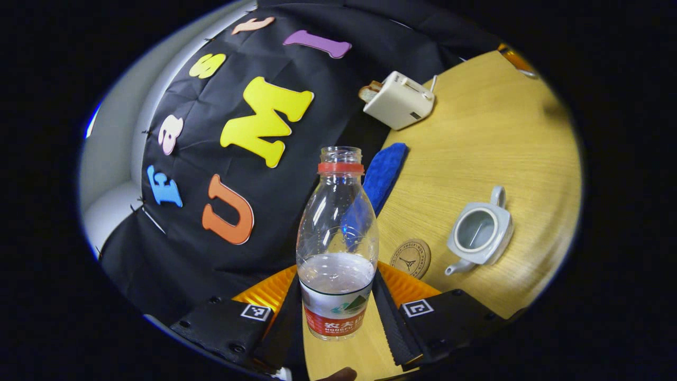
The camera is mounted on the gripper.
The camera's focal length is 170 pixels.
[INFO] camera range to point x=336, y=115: 0.580 m
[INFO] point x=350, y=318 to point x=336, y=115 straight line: 0.663 m
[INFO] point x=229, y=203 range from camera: 0.613 m
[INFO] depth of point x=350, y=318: 0.092 m
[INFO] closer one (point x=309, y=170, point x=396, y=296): Point x=396, y=296
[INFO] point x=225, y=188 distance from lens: 0.603 m
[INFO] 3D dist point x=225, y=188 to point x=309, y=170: 0.376 m
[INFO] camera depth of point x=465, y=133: 0.241 m
